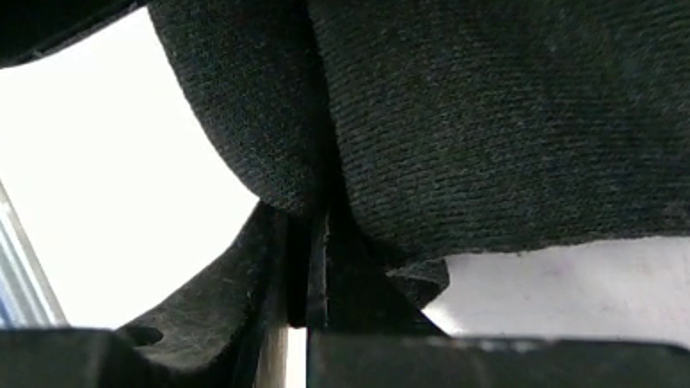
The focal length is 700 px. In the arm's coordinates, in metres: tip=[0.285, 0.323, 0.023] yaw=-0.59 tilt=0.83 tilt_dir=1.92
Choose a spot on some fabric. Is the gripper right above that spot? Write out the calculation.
Fabric: at (612, 31)
Where the gripper would land: (341, 185)
Offset right in the image ≈ 0.054 m
Offset up in the image ≈ 0.048 m
Image right, in the arm's axes = (cos(yaw), sin(yaw)) = (cos(-0.59), sin(-0.59)) = (0.831, -0.556)
Image up, in the arm's axes = (-sin(yaw), cos(yaw)) = (0.556, 0.831)
Move = offset right * image right + offset up * image up = 0.054 * (0.831, -0.556) + 0.048 * (0.556, 0.831) = (0.072, 0.010) m
Target = tip + move = (0.285, 0.323) + (0.072, 0.010) = (0.357, 0.333) m
Distance to move = sqrt(0.072^2 + 0.010^2) = 0.073 m
Lined up (within 0.02 m)? 0.073 >= 0.02, so no
